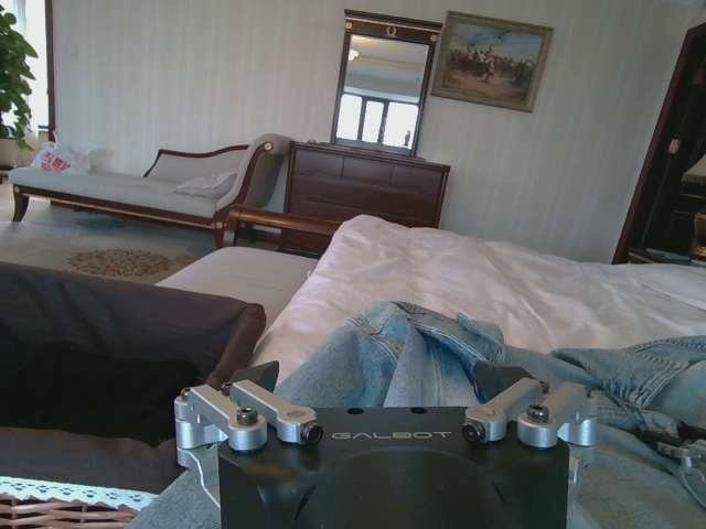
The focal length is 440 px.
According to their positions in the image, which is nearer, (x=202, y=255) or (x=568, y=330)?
(x=568, y=330)

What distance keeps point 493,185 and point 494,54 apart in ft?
3.277

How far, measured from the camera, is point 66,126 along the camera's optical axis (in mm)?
3613

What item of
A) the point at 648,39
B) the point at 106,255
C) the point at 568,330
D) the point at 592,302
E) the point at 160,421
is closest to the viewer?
the point at 160,421

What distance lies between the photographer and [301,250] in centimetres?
334.3

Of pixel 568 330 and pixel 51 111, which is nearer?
pixel 568 330

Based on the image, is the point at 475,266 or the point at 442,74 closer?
the point at 475,266

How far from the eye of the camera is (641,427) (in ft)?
1.591

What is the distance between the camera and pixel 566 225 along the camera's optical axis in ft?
11.884

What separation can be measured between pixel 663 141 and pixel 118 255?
399.2 cm

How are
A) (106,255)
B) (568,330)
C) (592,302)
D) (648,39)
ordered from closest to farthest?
(568,330) < (592,302) < (106,255) < (648,39)

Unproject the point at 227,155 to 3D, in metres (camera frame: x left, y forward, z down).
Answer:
(1.010, 3.476, -0.916)

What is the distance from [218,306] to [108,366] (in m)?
0.171

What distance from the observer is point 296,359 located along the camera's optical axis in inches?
19.96

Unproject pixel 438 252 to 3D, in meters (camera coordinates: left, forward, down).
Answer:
(-0.255, 1.322, -0.053)

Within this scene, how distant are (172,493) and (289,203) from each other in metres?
3.049

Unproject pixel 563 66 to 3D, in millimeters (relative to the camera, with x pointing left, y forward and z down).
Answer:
(-1611, 3328, -1572)

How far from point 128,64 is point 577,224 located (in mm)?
3896

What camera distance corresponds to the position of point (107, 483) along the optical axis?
298 millimetres

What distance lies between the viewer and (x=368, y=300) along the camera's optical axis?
766 millimetres

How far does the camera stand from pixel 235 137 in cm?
358.3

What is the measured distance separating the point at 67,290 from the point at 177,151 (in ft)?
11.093

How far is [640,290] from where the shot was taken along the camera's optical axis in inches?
53.63
